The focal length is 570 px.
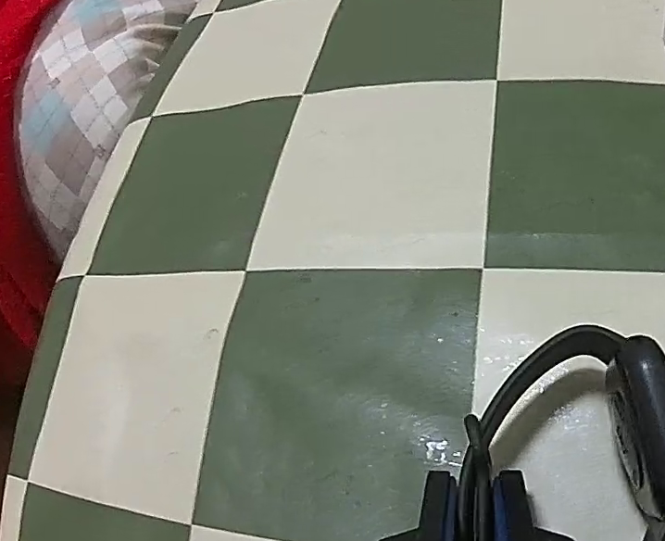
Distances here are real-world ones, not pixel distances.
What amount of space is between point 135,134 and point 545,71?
174 mm

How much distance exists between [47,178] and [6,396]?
2.290ft

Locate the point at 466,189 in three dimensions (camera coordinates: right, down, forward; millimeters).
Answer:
(40, -25, 169)

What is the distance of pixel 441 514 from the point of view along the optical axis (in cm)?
9.5

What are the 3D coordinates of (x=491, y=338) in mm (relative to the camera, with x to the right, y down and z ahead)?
(41, 18, 142)

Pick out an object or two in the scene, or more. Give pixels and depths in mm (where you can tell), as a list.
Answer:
- bed [3, 16]
- black watch [651, 433]: 89 mm

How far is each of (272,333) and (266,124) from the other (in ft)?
0.29

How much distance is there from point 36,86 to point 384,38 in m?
0.20

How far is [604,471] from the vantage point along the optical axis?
4.55 inches

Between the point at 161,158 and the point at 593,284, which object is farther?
the point at 161,158

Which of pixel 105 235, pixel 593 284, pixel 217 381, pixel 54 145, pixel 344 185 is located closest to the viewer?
pixel 593 284

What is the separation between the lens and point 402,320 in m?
0.15

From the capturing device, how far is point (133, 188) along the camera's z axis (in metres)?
0.22

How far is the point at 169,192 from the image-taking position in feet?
0.70

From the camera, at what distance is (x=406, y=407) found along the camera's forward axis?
0.14 m

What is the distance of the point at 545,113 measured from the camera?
17.6 centimetres

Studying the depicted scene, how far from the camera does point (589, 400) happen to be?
12.5 cm
